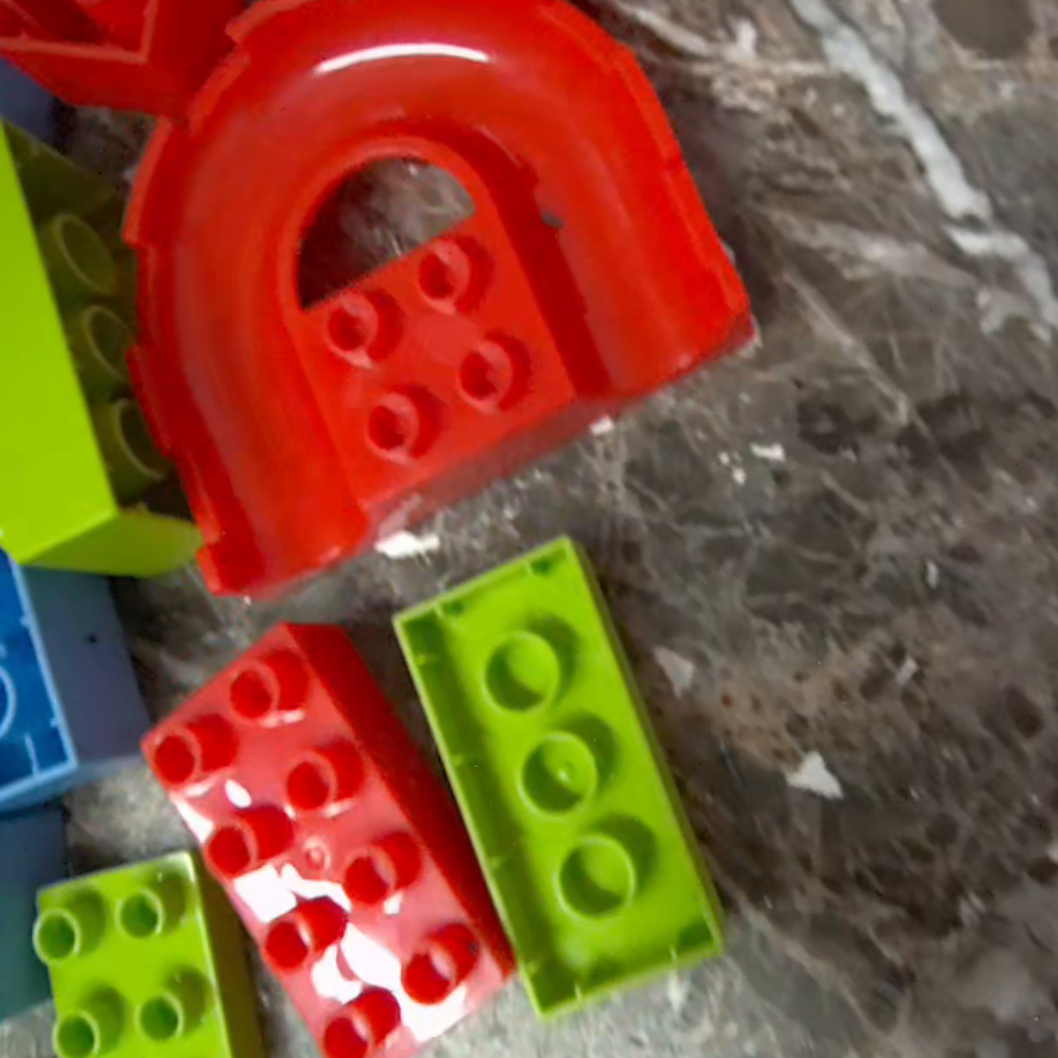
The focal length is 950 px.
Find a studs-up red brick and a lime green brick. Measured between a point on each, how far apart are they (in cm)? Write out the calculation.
Studs-up red brick: pixel (286, 760), depth ≈ 15.2 cm
Lime green brick: pixel (14, 220), depth ≈ 14.7 cm
Offset in the image plane ≈ 8.9 cm
Depth offset = 15.2 - 14.7 = 0.5 cm
Total distance = √(offset in the image plane² + depth offset²) = √(8.9² + 0.5²) = 8.9 cm
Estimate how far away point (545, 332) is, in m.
0.145
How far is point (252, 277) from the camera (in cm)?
15.9
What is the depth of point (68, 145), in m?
0.181
